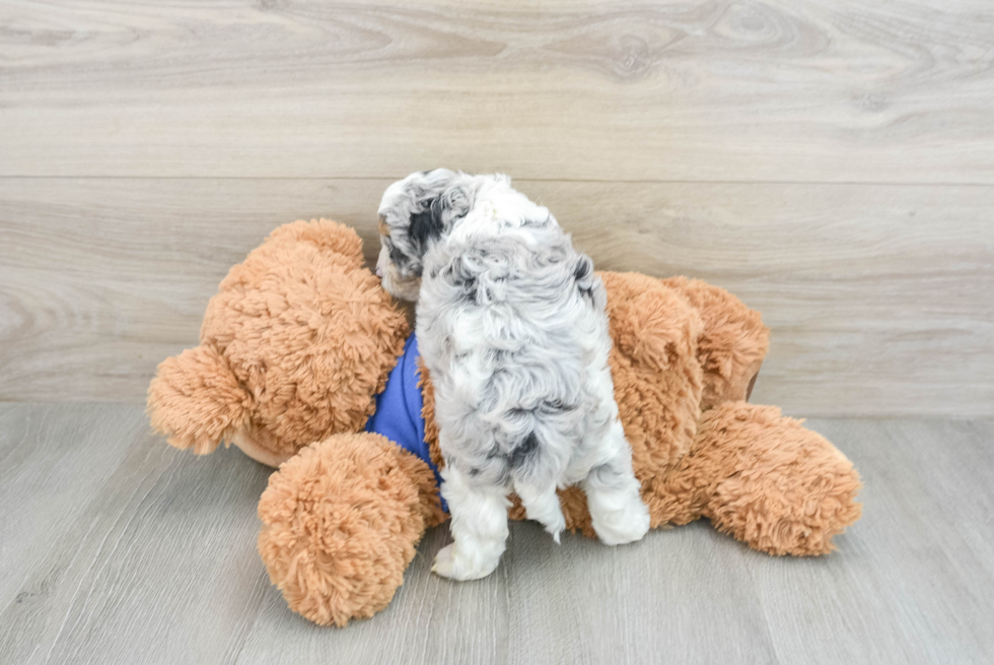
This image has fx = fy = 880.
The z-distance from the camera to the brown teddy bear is 0.527 m.
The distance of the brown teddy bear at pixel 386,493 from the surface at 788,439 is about 0.262 m.
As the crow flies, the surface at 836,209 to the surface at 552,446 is 0.294 m.
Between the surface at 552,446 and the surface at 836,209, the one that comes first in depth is the surface at 552,446.
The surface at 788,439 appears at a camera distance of 0.576 m.
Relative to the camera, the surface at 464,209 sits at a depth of 0.521 m.
